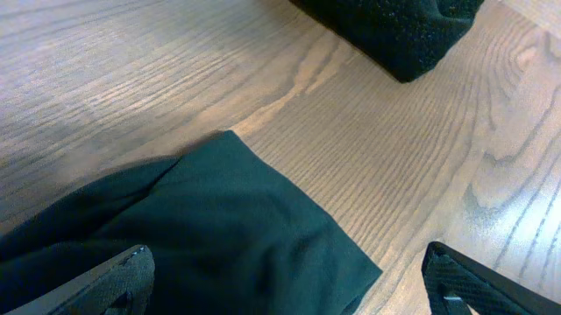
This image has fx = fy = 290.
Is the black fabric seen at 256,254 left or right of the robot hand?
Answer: For the black fabric seen at 256,254, it's left.
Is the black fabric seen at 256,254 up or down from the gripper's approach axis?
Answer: You'd move down.
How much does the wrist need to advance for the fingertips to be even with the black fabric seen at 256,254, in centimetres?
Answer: About 7.7 centimetres along the axis.
